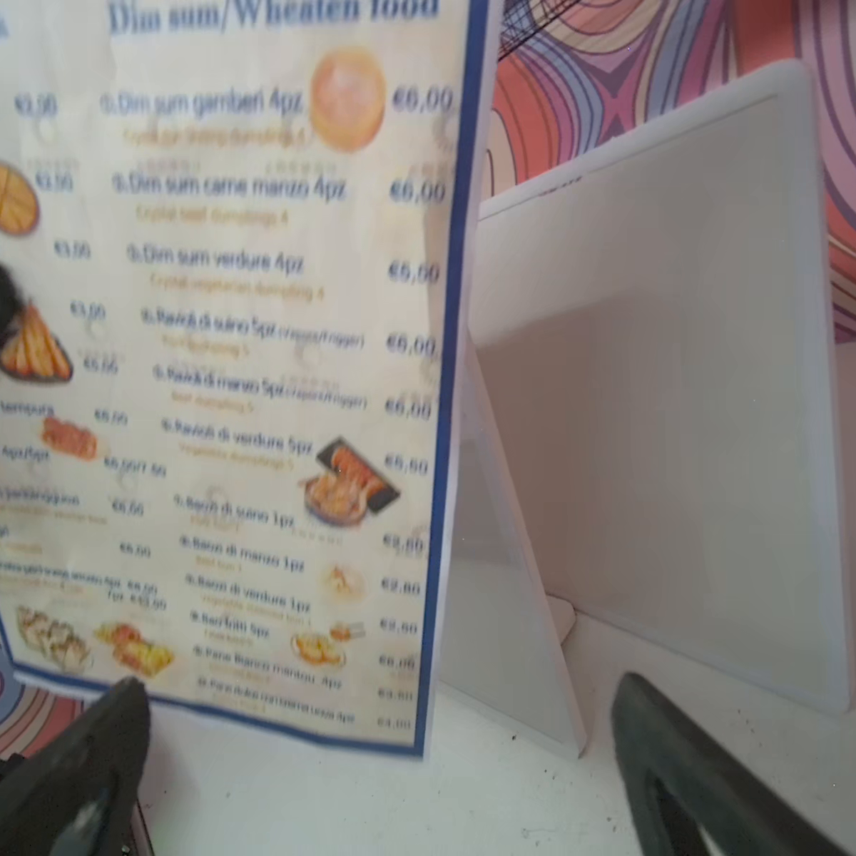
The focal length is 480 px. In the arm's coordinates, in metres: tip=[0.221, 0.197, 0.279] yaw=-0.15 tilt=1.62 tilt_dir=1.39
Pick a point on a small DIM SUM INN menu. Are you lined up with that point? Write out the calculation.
Small DIM SUM INN menu: at (204, 167)
Spot straight below the gripper: below the image
Error right in the image ≈ -0.006 m
Error up in the image ≈ 0.091 m
Image right, in the arm's axes = (cos(yaw), sin(yaw)) = (cos(-0.15), sin(-0.15)) = (0.989, -0.149)
Image up, in the arm's axes = (-sin(yaw), cos(yaw)) = (0.149, 0.989)
Move = error right * image right + error up * image up = -0.006 * (0.989, -0.149) + 0.091 * (0.149, 0.989) = (0.008, 0.091) m
Goal = tip + move = (0.221, 0.197) + (0.008, 0.091) = (0.229, 0.288) m
Distance to move = sqrt(0.008^2 + 0.091^2) = 0.091 m
Lined up (within 0.02 m)? 0.091 >= 0.02, so no
